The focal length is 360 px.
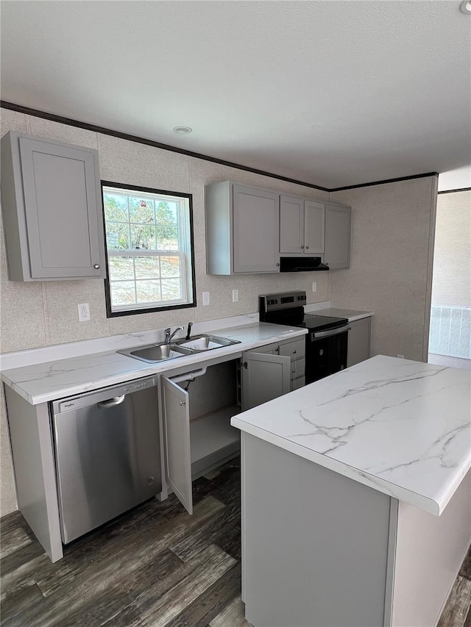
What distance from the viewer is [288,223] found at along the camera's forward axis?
361 cm

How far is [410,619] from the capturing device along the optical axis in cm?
122

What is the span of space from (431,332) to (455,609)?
432 cm

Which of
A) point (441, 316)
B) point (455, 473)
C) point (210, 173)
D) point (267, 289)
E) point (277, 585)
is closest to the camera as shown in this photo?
point (455, 473)

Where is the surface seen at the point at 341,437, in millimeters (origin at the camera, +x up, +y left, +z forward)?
(-419, -356, 1227)

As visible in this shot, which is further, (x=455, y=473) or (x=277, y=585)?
(x=277, y=585)

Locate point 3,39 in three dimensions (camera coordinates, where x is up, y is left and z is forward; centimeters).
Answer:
(111, 94, 147)

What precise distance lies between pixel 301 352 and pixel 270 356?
2.32 feet

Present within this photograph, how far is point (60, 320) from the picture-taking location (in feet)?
7.66

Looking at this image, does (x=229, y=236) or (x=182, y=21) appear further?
(x=229, y=236)

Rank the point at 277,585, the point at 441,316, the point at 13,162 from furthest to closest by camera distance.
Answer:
the point at 441,316
the point at 13,162
the point at 277,585

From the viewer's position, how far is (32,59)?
5.33ft

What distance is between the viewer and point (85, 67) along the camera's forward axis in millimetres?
1696

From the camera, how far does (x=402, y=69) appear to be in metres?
1.76

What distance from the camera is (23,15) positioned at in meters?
1.34

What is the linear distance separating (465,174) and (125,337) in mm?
4011

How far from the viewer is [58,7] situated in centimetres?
131

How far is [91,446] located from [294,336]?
182 centimetres

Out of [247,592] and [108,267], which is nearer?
[247,592]

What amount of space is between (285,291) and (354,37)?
110 inches

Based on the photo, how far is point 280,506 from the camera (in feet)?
4.29

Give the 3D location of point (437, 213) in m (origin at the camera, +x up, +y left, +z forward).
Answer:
(1.42, -2.86, 5.15)

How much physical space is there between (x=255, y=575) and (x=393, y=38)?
89.3 inches
